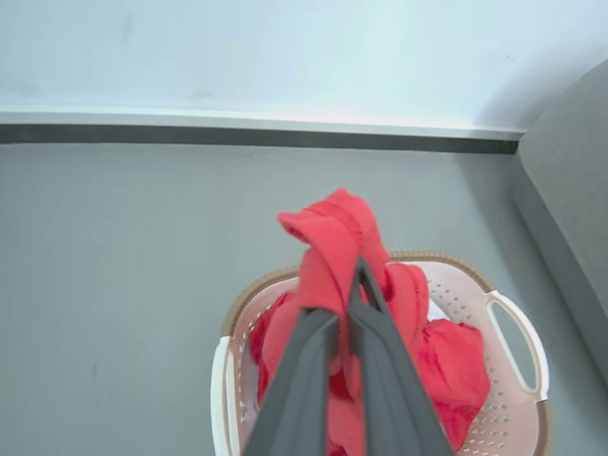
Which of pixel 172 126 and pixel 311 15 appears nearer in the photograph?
pixel 311 15

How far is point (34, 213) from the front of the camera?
1.603 feet

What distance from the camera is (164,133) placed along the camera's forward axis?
1.879 feet

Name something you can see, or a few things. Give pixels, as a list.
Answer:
- basket (520, 354)

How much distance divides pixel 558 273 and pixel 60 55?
0.819 metres

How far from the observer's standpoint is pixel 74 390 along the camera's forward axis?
371 millimetres

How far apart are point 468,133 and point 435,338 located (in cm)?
50.5

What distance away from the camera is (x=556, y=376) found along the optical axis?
1.392 ft

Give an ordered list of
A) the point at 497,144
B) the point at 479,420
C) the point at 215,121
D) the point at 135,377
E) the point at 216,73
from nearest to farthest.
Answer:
the point at 479,420, the point at 135,377, the point at 216,73, the point at 215,121, the point at 497,144

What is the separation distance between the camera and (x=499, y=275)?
1.694 feet

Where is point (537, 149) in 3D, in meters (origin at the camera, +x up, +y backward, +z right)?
(0.136, -0.488, 0.397)

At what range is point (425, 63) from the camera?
50.5 cm

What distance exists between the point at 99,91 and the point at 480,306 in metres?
0.618

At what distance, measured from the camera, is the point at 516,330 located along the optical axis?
18.09 inches

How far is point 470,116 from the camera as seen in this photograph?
60.4 centimetres

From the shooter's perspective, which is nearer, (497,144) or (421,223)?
(421,223)

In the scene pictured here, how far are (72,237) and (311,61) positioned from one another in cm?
44.2

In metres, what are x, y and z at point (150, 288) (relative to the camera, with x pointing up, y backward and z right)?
(-0.084, -0.445, -0.211)
